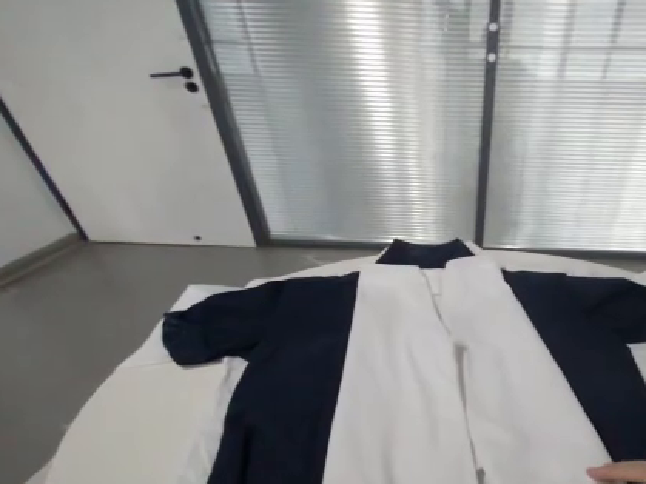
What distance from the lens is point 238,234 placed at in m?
2.659

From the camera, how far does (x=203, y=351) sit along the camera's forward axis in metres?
0.615

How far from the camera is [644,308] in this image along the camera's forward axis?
0.563 metres

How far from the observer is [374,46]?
409.4cm

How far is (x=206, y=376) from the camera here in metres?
0.571

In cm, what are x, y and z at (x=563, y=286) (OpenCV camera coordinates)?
(34.0, 7.8, 64.3)

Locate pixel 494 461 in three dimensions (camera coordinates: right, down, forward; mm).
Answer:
(137, 241, 354)

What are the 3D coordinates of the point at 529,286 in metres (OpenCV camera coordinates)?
(0.297, 0.080, 0.666)

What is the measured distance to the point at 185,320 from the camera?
2.272 feet

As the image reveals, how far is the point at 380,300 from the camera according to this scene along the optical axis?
66.5 cm

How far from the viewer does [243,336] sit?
2.076 ft

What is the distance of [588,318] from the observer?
573 mm
